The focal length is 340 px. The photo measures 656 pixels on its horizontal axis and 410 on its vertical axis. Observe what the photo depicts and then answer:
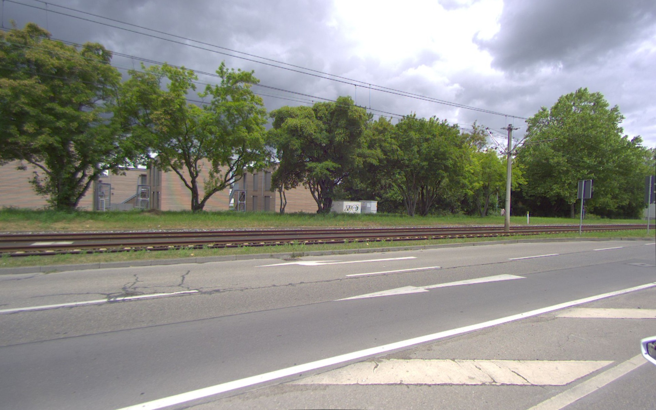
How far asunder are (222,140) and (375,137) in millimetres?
10860

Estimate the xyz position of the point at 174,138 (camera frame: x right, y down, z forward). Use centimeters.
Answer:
(-858, -361, 1844)

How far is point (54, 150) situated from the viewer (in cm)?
1555

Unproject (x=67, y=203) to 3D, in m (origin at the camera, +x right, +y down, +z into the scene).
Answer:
(-12.87, -0.21, 16.44)

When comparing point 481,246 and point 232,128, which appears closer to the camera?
point 481,246

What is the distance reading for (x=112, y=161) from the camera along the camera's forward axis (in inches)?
679

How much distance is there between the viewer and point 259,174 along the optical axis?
43656 millimetres

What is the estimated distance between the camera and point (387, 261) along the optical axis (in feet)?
29.4

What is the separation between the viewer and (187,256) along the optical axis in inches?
330

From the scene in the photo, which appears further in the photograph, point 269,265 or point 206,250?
point 206,250

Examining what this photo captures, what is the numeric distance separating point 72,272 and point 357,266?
19.7 feet

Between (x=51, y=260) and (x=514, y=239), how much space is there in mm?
16729

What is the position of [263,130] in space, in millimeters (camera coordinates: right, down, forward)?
(-4373, -4856, 22132)

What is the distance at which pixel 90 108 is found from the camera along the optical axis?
14889 mm

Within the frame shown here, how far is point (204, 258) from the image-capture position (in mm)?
8522

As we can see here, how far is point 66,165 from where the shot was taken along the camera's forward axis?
15.3m

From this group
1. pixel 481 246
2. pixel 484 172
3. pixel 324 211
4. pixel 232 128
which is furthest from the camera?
pixel 484 172

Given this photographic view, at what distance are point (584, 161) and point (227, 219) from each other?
156ft

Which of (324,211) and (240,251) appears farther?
(324,211)

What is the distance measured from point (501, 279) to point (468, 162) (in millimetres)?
31259

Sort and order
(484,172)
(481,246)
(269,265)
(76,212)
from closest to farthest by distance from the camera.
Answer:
(269,265) < (481,246) < (76,212) < (484,172)

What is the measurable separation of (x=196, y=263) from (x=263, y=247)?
241cm

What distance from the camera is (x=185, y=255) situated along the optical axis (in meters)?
8.38
